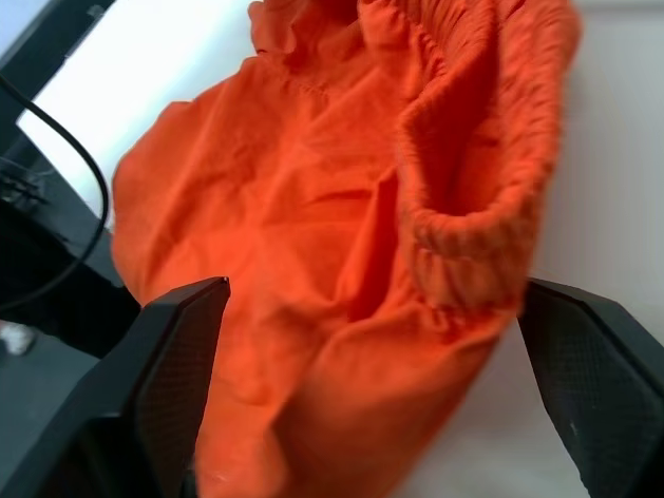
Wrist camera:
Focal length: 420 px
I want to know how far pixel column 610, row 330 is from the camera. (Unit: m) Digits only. 0.069
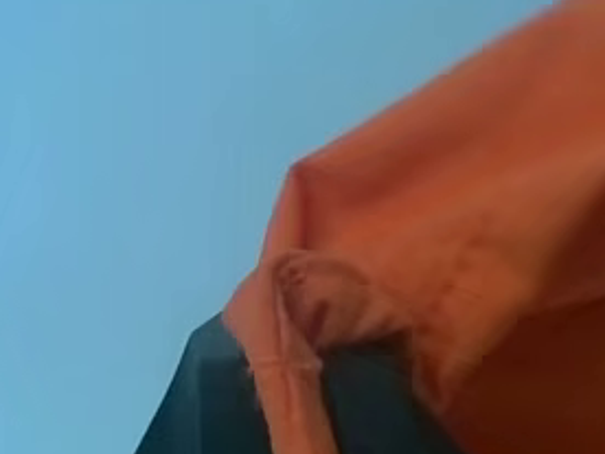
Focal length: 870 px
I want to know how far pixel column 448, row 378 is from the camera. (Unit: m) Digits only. 0.088
